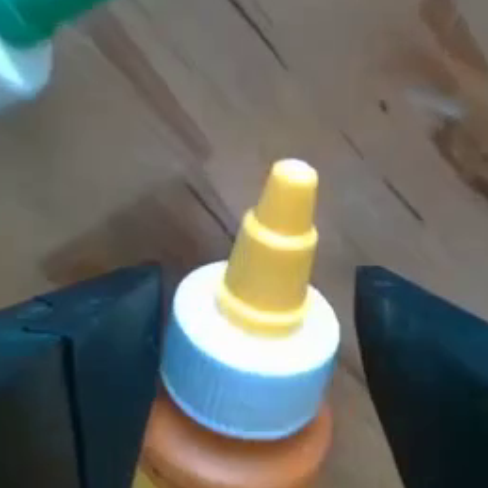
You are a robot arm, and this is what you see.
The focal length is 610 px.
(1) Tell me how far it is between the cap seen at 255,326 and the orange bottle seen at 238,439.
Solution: 1.8 cm.
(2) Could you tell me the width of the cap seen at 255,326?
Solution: 2.5 cm.
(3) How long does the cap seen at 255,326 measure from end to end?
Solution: 4.2 cm.
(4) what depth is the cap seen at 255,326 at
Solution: 9.0 cm.
